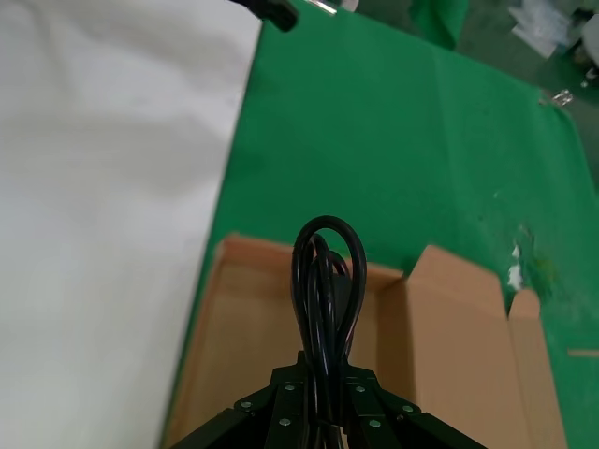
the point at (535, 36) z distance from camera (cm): 236.3
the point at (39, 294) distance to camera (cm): 30.0
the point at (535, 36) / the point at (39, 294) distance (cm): 299.8
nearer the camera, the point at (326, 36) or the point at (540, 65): point at (326, 36)
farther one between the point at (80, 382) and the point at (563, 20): point at (563, 20)
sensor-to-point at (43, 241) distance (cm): 31.8
